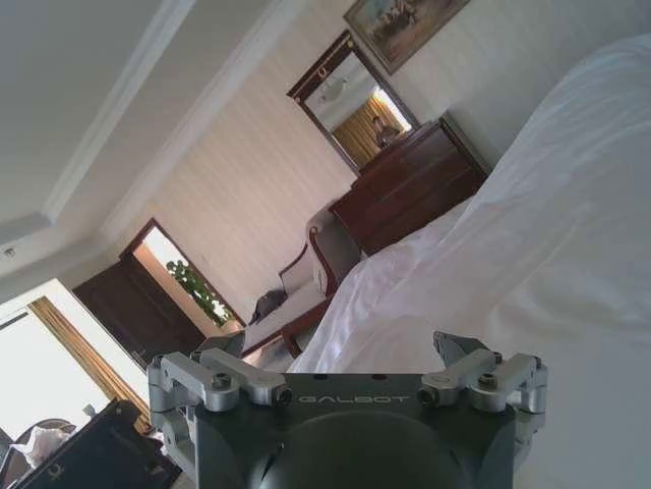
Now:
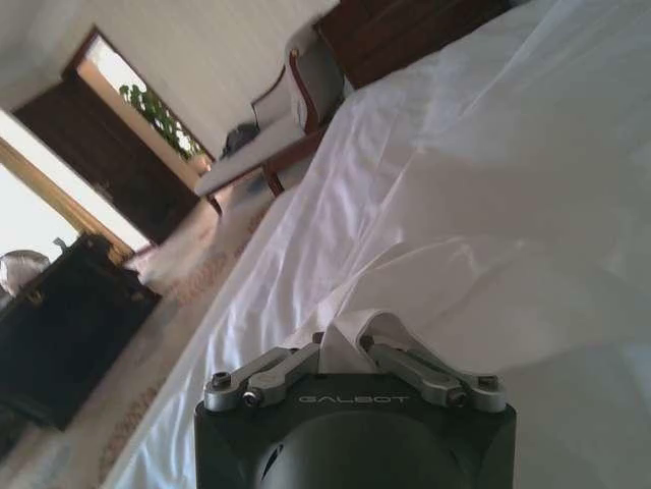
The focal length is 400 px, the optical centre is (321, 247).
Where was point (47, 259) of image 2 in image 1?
[74, 428]
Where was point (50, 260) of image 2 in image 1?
[77, 429]
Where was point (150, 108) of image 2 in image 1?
[190, 280]
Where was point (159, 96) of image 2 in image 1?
[199, 270]
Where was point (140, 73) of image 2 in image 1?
[185, 253]
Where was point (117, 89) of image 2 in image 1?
[164, 265]
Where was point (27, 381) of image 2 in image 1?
out of view
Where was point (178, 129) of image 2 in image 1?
[214, 298]
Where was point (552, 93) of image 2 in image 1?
[450, 270]
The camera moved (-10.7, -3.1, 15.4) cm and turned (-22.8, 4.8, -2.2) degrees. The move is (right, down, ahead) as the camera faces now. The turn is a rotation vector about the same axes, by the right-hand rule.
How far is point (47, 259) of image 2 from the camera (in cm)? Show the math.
In image 1: (74, 428)
Lens distortion: small
With the camera's turn undone = (74, 428) rotated by (22.8, -4.8, 2.2) degrees = (46, 253)
Shift in y = 253 − 259 = -6 px, too small to triangulate
Estimated depth ≈ 303.1 cm
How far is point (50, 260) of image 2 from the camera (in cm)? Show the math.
In image 1: (77, 429)
Lens distortion: small
With the camera's turn undone = (77, 429) rotated by (22.8, -4.8, 2.2) degrees = (49, 254)
Shift in y = 254 − 260 = -6 px, too small to triangulate
Estimated depth ≈ 303.8 cm
